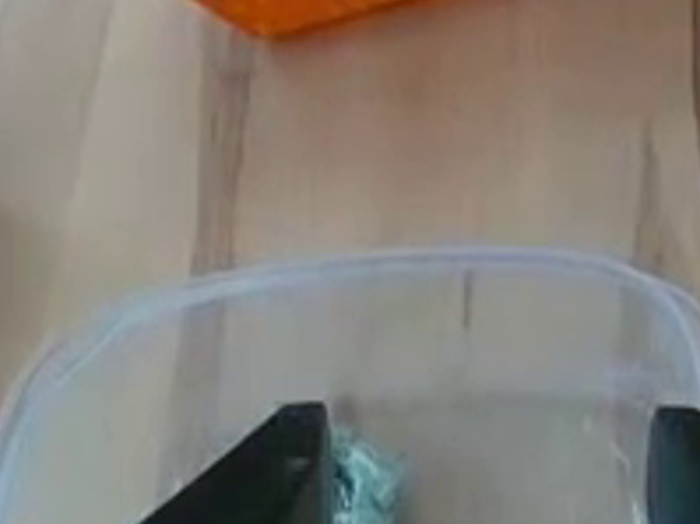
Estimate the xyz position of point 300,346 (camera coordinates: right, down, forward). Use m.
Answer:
(-0.011, 0.020, 0.269)

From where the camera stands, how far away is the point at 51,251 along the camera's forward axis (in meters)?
0.318

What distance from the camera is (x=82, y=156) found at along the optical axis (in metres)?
0.330

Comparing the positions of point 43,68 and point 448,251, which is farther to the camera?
point 43,68

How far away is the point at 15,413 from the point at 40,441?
13 millimetres

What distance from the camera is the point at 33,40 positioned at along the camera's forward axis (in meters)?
0.363

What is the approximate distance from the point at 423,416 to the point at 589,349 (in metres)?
0.038

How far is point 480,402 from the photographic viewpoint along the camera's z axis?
0.798 ft

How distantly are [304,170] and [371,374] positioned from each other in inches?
2.44

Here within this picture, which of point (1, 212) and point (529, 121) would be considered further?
point (1, 212)

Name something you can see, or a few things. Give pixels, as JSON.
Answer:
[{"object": "clear plastic tub", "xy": [557, 441]}]

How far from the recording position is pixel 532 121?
0.886 ft

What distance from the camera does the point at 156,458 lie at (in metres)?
0.272

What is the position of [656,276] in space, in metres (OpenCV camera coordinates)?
(0.065, 0.003, 0.239)

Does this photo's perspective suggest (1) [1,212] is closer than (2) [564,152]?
No

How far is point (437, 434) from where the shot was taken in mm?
244

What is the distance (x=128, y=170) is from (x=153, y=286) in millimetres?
40

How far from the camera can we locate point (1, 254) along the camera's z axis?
325 millimetres
